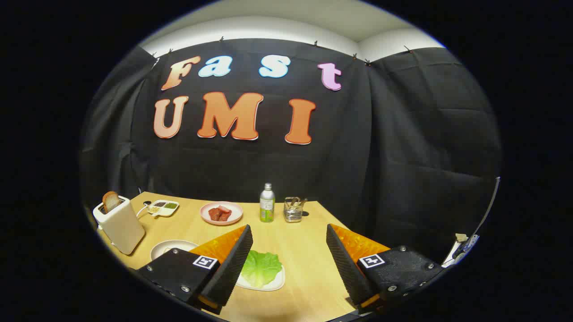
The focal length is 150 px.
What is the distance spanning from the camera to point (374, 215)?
0.775 meters

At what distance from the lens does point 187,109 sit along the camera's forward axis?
0.667 metres

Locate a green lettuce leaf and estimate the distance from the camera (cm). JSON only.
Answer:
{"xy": [261, 267], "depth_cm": 29.8}

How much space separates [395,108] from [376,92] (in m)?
0.184

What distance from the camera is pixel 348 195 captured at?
87.9cm

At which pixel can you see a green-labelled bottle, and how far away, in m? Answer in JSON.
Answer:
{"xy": [267, 203], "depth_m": 0.563}

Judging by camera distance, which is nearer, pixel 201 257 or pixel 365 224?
pixel 201 257

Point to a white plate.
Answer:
[170, 244]

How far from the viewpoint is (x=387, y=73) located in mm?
624

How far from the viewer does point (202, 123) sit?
70.4 centimetres

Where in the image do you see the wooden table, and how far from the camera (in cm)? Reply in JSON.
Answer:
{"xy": [309, 251], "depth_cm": 40.8}

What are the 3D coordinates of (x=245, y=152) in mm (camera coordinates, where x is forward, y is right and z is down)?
(778, -252, -90)

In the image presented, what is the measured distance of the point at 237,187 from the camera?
2.670 ft

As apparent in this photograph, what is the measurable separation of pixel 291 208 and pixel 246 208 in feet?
0.847

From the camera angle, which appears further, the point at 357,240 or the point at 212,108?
the point at 212,108

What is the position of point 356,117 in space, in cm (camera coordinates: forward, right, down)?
(79.0, 40.1, -34.5)

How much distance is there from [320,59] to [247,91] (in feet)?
1.831

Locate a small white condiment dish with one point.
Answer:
(163,207)

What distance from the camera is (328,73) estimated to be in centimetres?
73.4

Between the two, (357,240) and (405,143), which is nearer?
(357,240)

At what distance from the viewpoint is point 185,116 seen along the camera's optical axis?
0.676 metres

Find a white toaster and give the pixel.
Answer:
(120, 225)

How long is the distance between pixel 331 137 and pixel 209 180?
2.535 feet
